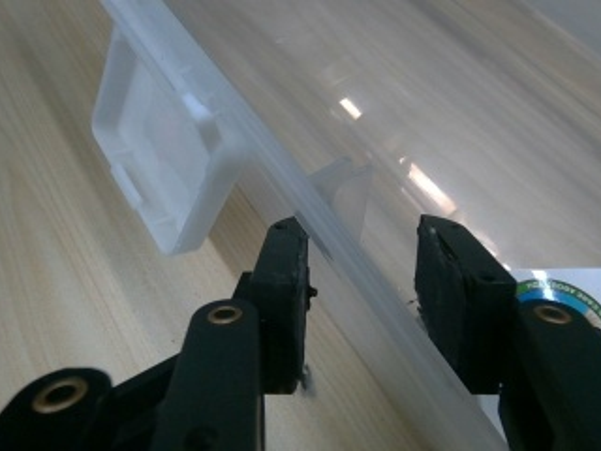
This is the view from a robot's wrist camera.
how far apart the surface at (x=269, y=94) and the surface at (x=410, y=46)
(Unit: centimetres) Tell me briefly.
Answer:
As the crow flies, the surface at (x=269, y=94) to the surface at (x=410, y=46) is 8.9 cm.
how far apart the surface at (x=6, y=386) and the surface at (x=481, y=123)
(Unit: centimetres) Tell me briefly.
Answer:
As the crow flies, the surface at (x=6, y=386) to the surface at (x=481, y=123) is 25.0 cm.
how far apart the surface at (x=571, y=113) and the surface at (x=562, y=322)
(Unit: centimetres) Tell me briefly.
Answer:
As the crow flies, the surface at (x=571, y=113) to the surface at (x=562, y=322) is 19.4 cm.
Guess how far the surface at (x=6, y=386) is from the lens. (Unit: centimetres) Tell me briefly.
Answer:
Looking through the camera, the surface at (x=6, y=386) is about 17.3 cm away.
